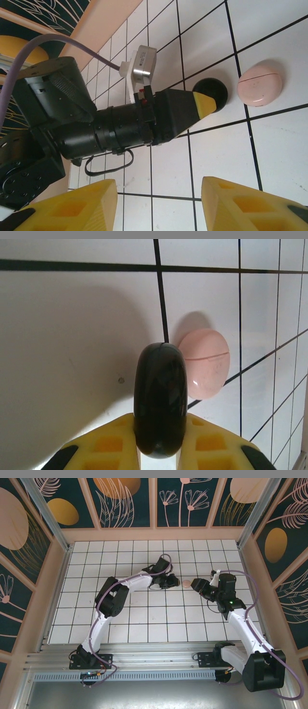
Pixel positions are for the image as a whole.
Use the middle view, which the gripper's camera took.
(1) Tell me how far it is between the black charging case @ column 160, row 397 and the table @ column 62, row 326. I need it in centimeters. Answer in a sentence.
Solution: The straight-line distance between the black charging case @ column 160, row 397 and the table @ column 62, row 326 is 5.4 centimetres.
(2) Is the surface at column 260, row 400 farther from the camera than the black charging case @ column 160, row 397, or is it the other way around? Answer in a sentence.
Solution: Between the surface at column 260, row 400 and the black charging case @ column 160, row 397, the more distant from the lens is the surface at column 260, row 400.
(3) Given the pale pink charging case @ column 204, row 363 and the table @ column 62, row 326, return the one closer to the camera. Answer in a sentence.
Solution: Of the pale pink charging case @ column 204, row 363 and the table @ column 62, row 326, the camera is closer to the table.
